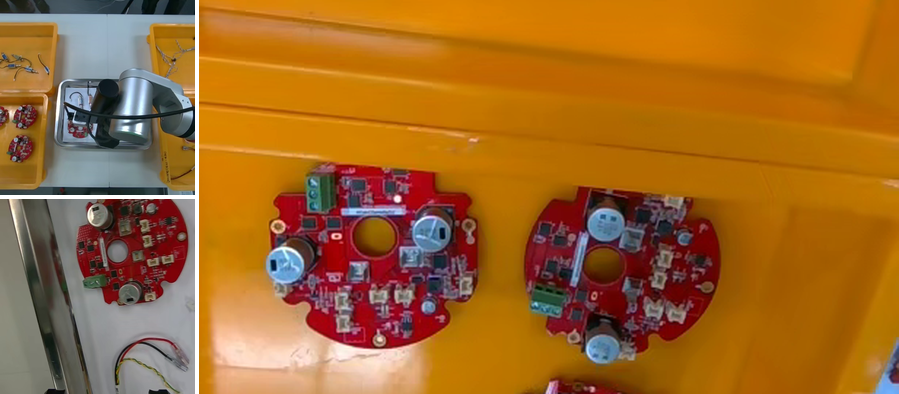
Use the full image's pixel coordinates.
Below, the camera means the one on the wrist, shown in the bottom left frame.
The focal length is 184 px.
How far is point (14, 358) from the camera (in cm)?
19.8
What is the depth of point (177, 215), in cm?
13.1
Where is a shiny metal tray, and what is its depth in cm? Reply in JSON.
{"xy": [32, 274], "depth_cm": 14.0}
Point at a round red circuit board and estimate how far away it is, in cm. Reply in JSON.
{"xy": [130, 243], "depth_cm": 14.5}
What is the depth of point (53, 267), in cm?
15.4
